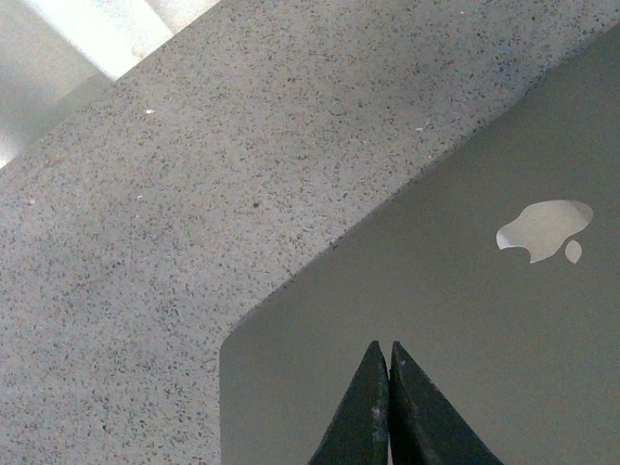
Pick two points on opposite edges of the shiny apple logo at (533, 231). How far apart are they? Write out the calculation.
Actual size ≈ 4.0 cm
Opposite edges: (498, 231), (580, 231)
Apparent size = 580 − 498 = 82 px
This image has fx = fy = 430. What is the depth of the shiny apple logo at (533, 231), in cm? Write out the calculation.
Depth = focal length × actual size ÷ apparent size = 430 × 4.0 ÷ 82 = 21.0 cm
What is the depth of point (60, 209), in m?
0.308
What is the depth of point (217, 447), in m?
0.243
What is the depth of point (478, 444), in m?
0.068
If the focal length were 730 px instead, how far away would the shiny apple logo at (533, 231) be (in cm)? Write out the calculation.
Depth = focal length × actual size ÷ apparent size = 730 × 4.0 ÷ 82 = 35.6 cm
